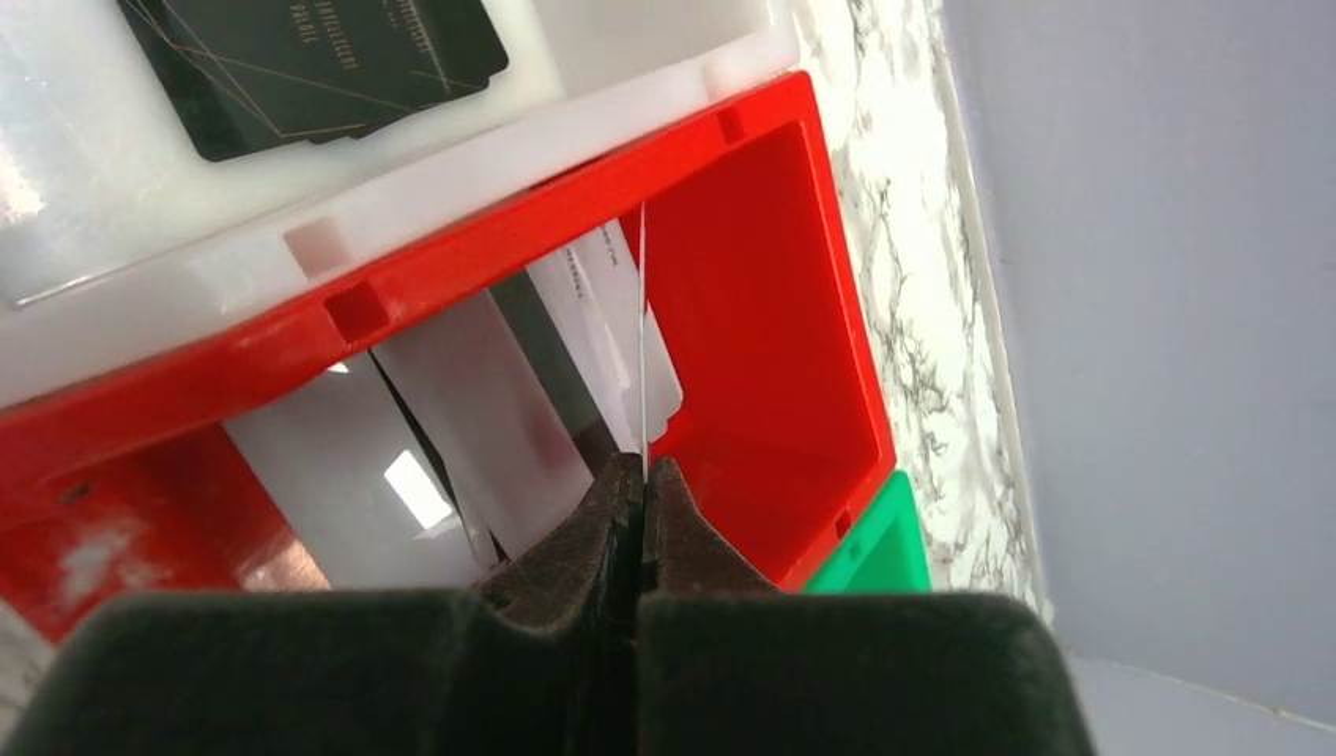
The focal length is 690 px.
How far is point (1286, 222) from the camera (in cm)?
35.1
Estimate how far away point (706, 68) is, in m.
0.139
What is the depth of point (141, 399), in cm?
8.7
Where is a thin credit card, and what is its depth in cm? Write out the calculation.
Position in the image: (285, 71)
Opposite edges: (159, 80), (489, 80)
Size in pixels = 489 − 159 = 330 px
Actual size ≈ 7.5 cm
Depth = focal length × actual size ÷ size in pixels = 690 × 7.5 ÷ 330 = 15.7 cm
